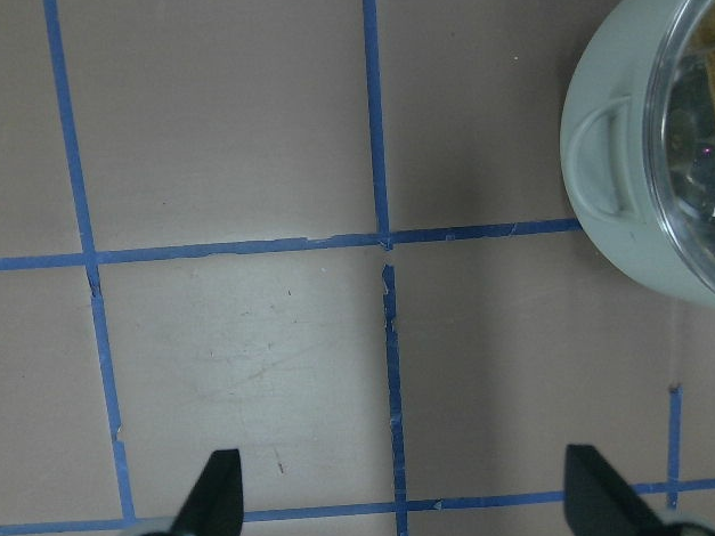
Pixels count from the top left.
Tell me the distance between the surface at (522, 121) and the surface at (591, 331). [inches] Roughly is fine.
~7 inches
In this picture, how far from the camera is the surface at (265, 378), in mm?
~446 millimetres
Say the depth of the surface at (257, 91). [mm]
~408 millimetres
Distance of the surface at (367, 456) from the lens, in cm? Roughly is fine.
~46 centimetres
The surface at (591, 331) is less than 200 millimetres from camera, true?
No
